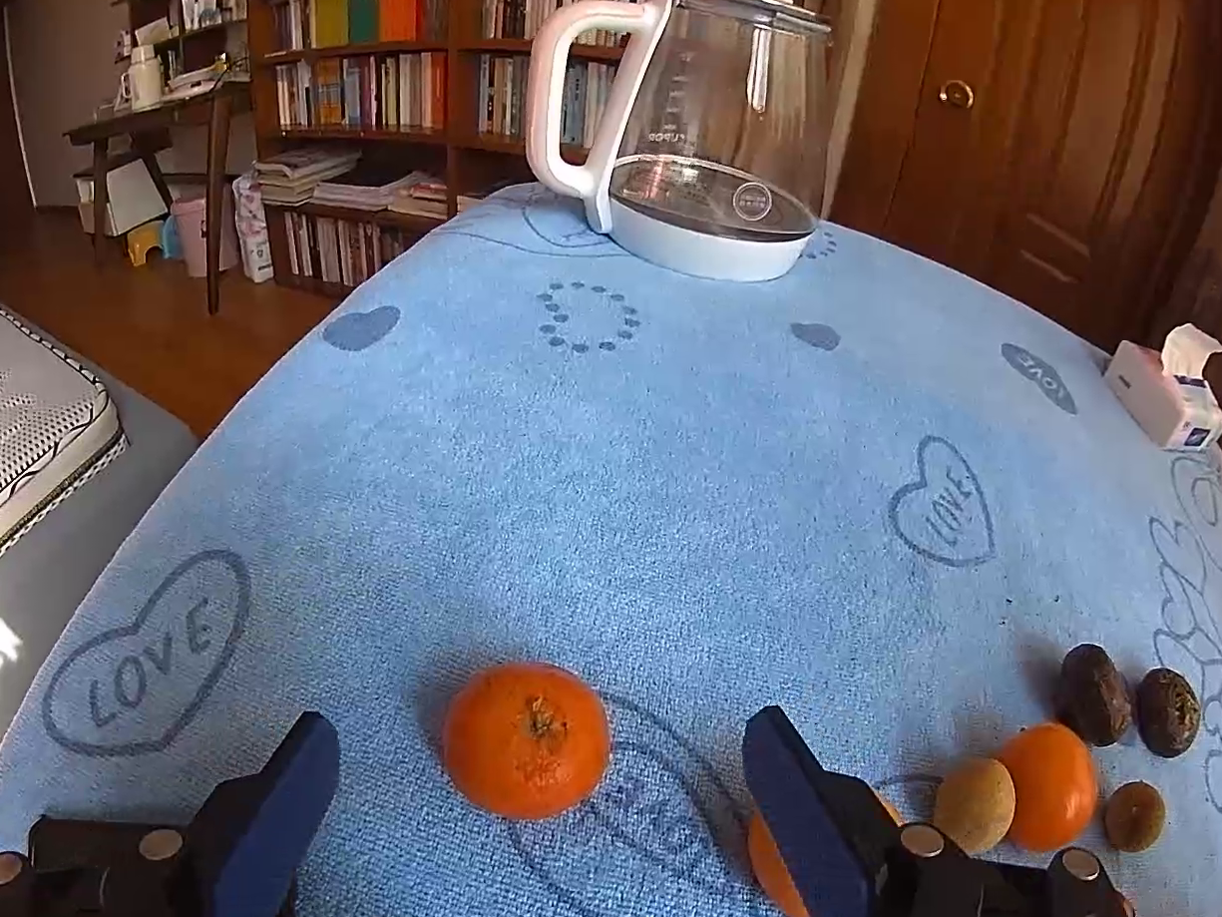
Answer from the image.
Q1. If we keep only the pixel columns to the right of the brown fruit at (976, 802)'s center, is the orange at (528, 740)'s center kept?
A) yes B) no
A1. B) no

Q2. To wedge a folded napkin into the gap between the brown fruit at (976, 802) and the orange at (528, 740), which side of the brown fruit at (976, 802) should it go against, from the camera's view: left or right?
A) left B) right
A2. A) left

